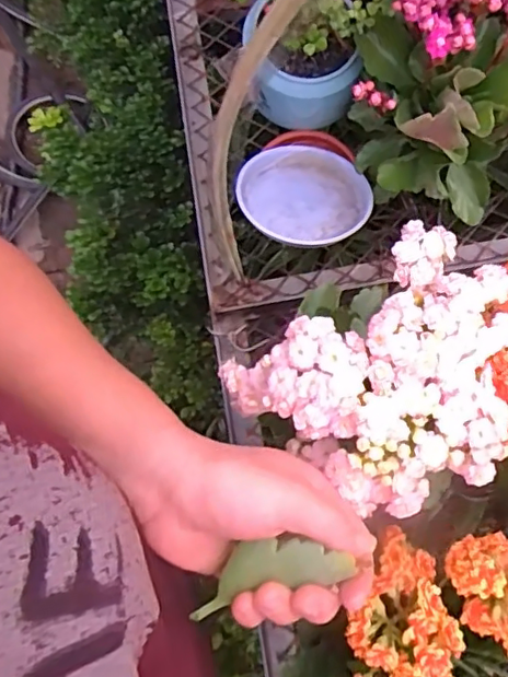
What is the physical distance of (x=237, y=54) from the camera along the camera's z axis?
0.25 m

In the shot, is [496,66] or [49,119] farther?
[49,119]

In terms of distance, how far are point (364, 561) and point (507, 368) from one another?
0.519 ft

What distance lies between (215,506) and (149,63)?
87.1 centimetres

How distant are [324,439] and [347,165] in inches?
14.84

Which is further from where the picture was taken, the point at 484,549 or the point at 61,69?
the point at 61,69

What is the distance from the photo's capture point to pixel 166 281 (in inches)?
39.39

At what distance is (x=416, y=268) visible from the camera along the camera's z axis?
0.40 meters

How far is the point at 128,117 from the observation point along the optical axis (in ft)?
3.39

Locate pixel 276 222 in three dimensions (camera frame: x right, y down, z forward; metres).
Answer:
(0.026, -0.125, 0.643)

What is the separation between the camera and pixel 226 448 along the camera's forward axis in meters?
0.35

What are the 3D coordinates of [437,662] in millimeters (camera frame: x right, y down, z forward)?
(110, 182, 388)

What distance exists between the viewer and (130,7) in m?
1.01

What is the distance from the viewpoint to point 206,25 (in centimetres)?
70.3

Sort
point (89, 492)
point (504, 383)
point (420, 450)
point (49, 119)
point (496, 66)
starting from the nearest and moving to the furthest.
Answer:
point (89, 492) → point (420, 450) → point (504, 383) → point (496, 66) → point (49, 119)

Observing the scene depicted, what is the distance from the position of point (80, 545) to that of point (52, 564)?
0.01 metres

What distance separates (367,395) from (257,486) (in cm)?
8.1

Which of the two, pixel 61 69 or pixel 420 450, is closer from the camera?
pixel 420 450

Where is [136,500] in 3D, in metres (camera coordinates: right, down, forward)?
(-0.057, 0.079, 0.354)

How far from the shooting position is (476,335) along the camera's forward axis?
0.37 meters

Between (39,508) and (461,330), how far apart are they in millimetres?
235

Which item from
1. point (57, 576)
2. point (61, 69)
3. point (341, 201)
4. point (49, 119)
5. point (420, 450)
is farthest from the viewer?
point (61, 69)

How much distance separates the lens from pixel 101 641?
290 mm
